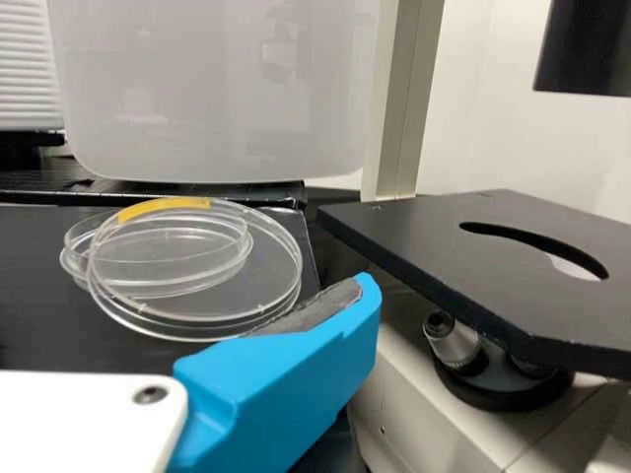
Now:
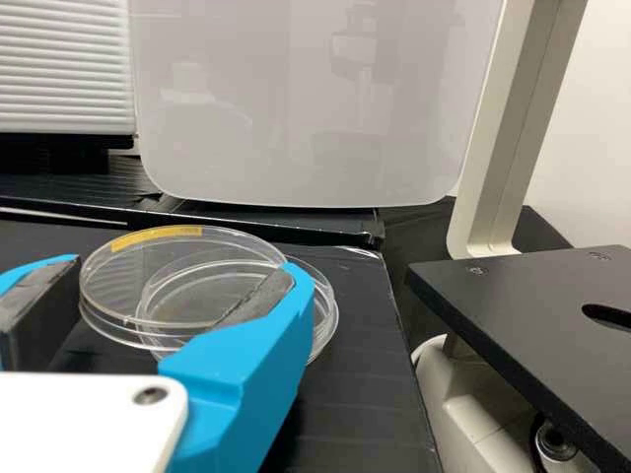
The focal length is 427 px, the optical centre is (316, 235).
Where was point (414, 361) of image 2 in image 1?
hidden
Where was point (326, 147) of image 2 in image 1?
[248, 123]
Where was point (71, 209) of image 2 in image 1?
[0, 196]
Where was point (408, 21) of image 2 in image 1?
out of view
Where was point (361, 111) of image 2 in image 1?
[277, 89]
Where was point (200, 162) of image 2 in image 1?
[127, 142]
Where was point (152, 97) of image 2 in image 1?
[74, 80]
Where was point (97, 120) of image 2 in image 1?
[24, 117]
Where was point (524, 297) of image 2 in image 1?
[412, 220]
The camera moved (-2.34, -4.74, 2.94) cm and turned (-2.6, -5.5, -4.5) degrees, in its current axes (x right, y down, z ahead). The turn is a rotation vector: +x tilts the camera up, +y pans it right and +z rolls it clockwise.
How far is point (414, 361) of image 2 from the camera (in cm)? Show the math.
Match in image 1: hidden, so can't triangulate
Depth ≈ 30.0 cm
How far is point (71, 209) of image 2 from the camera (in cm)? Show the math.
Match in image 1: (0, 196)
Lens distortion: small
Corrected for the turn = (0, 196) rotated by (2.6, 5.5, 4.5) degrees = (62, 158)
Disparity in y = 158 - 209 = -51 px
Pixels from centre = 158 - 235 = -77 px
Depth = (focal length × move down - pixels from centre × move ahead) / disparity = (427 × (-4.74) - (-77) × 2.94) / (-51) = (-2023.98 - (-226.38)) / (-51) = -1797.6 / (-51) = 35.2 cm
